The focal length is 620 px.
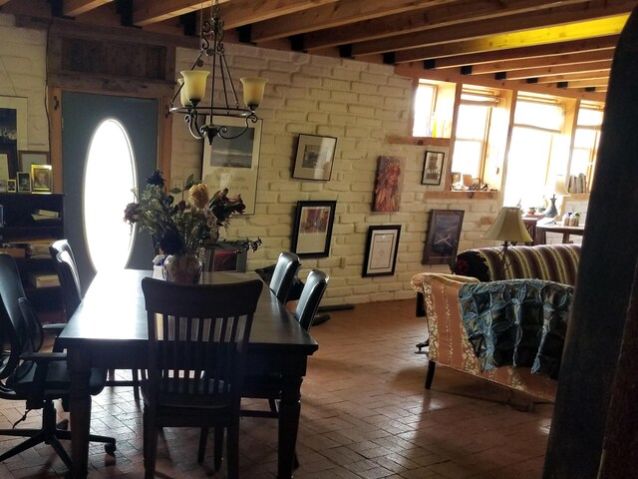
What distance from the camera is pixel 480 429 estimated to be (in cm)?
359

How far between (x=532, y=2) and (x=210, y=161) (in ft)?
9.34

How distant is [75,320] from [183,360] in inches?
22.8

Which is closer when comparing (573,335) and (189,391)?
(573,335)

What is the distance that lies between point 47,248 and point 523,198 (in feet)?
18.8

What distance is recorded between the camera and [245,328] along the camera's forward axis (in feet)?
7.89

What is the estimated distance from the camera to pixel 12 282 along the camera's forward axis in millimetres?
2844

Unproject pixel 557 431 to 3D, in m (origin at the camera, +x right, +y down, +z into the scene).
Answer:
(0.17, 0.13, 0.44)

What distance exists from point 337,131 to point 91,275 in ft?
8.41

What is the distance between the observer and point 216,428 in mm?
2934

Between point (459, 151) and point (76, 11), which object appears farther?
point (459, 151)

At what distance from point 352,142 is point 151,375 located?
4.01 metres

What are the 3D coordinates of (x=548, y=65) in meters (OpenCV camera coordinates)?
(2.15, -1.63, 5.82)

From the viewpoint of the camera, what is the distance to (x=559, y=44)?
203 inches

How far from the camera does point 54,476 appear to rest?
2.75 metres

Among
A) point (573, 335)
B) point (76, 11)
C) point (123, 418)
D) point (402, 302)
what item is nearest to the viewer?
point (573, 335)

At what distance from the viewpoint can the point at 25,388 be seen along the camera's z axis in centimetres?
255

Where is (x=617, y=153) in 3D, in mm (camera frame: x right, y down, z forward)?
(189, -55, 395)

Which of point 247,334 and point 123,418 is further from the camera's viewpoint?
point 123,418

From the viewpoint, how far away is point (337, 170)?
597cm

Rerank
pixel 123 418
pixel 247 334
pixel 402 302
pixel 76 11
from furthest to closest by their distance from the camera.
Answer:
1. pixel 402 302
2. pixel 76 11
3. pixel 123 418
4. pixel 247 334

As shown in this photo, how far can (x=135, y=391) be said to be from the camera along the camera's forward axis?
141 inches

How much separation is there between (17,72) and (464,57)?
3.94 metres
